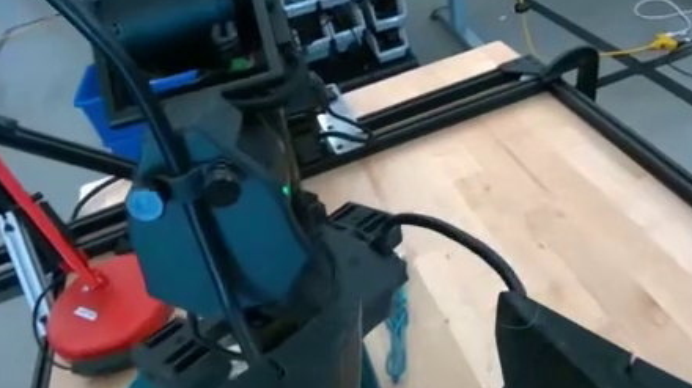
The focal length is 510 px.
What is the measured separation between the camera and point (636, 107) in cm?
201.2

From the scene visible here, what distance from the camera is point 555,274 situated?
0.51m

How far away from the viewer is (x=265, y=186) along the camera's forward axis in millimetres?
186

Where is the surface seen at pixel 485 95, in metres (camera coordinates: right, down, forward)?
(0.208, -0.147, 0.757)

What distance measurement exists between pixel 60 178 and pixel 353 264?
2473mm

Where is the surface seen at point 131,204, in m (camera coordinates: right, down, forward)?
(-0.075, 0.004, 0.183)

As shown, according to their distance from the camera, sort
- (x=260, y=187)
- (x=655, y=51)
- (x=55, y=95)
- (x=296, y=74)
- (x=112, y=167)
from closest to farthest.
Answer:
1. (x=260, y=187)
2. (x=296, y=74)
3. (x=112, y=167)
4. (x=655, y=51)
5. (x=55, y=95)

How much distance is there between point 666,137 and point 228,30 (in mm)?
2050

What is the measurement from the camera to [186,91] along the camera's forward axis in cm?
22.8

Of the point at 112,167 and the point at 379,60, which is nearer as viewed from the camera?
the point at 112,167

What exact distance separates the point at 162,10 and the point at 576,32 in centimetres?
272.7

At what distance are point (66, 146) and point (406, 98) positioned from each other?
0.47 meters

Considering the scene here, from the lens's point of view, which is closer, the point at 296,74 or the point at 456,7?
the point at 296,74

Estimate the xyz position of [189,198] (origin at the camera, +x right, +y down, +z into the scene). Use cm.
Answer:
(-5.5, 0.2, 18.3)

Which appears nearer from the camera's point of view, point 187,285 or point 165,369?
point 187,285

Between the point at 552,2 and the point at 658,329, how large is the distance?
9.262 ft

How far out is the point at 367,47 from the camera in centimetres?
243.1

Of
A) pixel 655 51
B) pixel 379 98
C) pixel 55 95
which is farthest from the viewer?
pixel 55 95

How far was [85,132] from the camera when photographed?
2716 mm

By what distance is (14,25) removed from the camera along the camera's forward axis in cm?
419.5

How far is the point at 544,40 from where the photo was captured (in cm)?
255.1

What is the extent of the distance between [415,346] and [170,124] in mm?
373

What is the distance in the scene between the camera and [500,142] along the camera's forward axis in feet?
2.27
